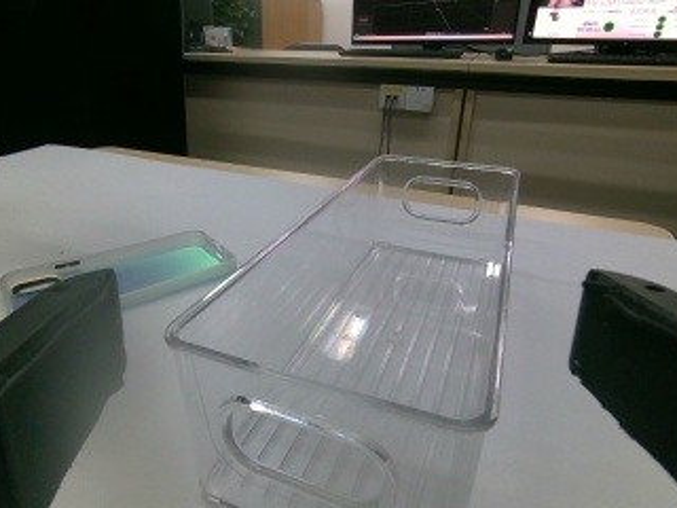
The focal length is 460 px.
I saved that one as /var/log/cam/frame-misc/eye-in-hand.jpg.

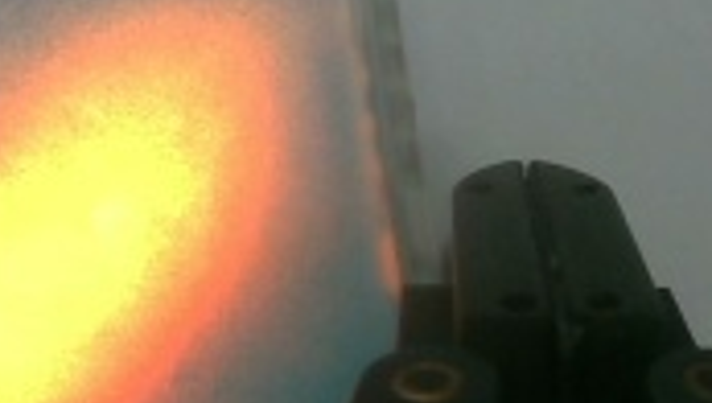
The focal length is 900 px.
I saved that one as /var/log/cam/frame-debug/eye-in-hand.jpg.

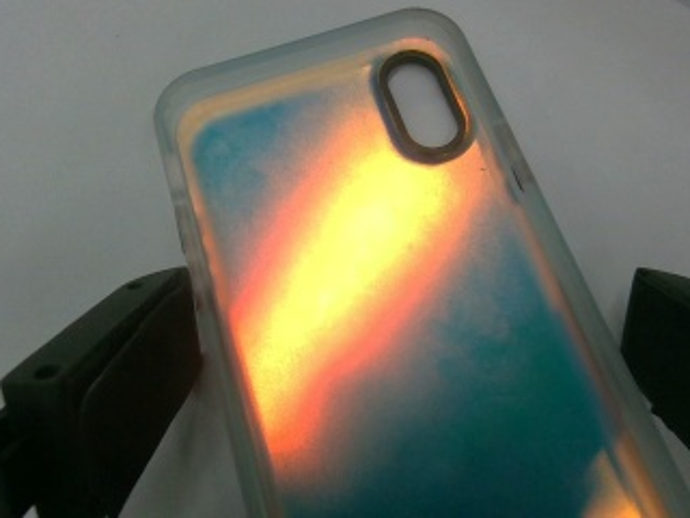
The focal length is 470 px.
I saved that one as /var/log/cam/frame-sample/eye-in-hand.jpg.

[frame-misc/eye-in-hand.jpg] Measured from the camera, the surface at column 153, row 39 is 1298 millimeters away.
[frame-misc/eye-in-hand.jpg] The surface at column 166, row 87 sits 1368 millimeters from the camera.
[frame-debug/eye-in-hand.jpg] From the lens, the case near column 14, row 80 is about 105 millimeters away.
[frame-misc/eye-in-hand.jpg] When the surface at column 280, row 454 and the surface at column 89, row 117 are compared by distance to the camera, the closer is the surface at column 280, row 454.
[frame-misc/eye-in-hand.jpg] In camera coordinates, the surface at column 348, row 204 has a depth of 291 millimeters.
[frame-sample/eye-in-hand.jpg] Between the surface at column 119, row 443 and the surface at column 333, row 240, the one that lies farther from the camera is the surface at column 333, row 240.
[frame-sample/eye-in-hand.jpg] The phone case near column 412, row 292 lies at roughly 100 millimeters from the camera.
